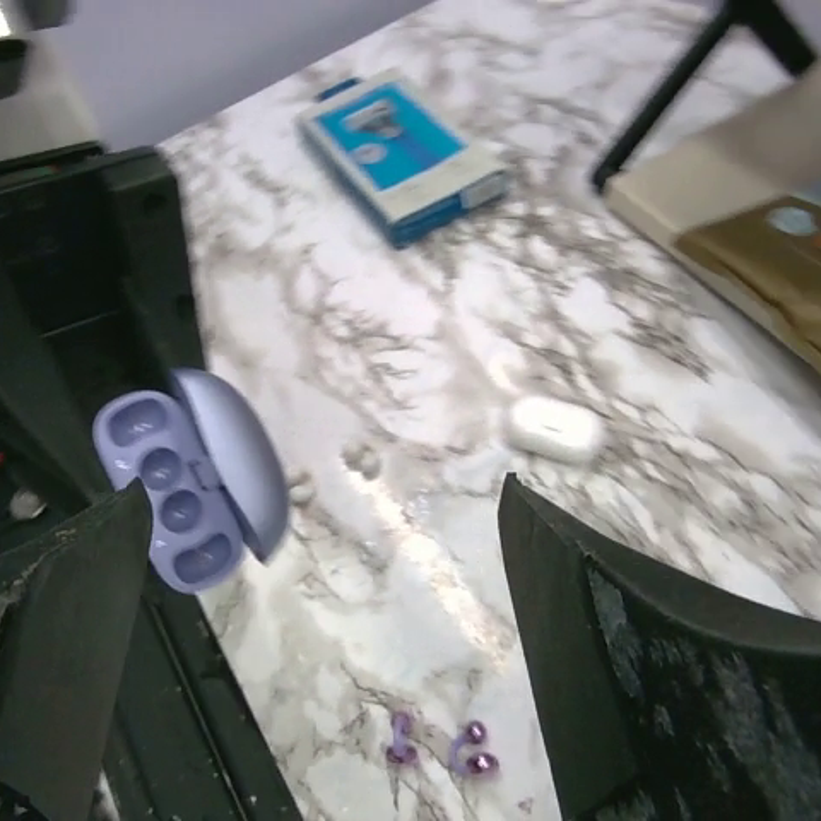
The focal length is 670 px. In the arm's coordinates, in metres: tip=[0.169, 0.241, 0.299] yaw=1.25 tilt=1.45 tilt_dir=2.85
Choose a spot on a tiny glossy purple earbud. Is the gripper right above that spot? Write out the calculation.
Tiny glossy purple earbud: at (401, 753)
Where the gripper would land: (427, 713)
Offset right in the picture: about -0.016 m
Offset up in the picture: about -0.020 m
Picture right, in the arm's axes = (cos(yaw), sin(yaw)) = (cos(1.25), sin(1.25)) = (0.315, 0.949)
Picture up, in the arm's axes = (-sin(yaw), cos(yaw)) = (-0.949, 0.315)
Move = offset right * picture right + offset up * picture up = -0.016 * (0.315, 0.949) + (-0.020) * (-0.949, 0.315) = (0.014, -0.021) m
Goal = tip + move = (0.169, 0.241) + (0.014, -0.021) = (0.183, 0.220) m
Distance to move = sqrt(0.014^2 + (-0.021)^2) = 0.025 m
Lined up (within 0.02 m)? 0.025 >= 0.02, so no
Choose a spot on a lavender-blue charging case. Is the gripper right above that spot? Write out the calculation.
Lavender-blue charging case: at (199, 443)
Where the gripper would land: (427, 713)
Offset right in the picture: about -0.046 m
Offset up in the picture: about 0.040 m
Picture right, in the arm's axes = (cos(yaw), sin(yaw)) = (cos(1.25), sin(1.25)) = (0.315, 0.949)
Picture up, in the arm's axes = (-sin(yaw), cos(yaw)) = (-0.949, 0.315)
Move = offset right * picture right + offset up * picture up = -0.046 * (0.315, 0.949) + 0.040 * (-0.949, 0.315) = (-0.052, -0.031) m
Goal = tip + move = (0.169, 0.241) + (-0.052, -0.031) = (0.117, 0.210) m
Distance to move = sqrt((-0.052)^2 + (-0.031)^2) = 0.061 m
Lined up (within 0.02 m)? 0.061 >= 0.02, so no
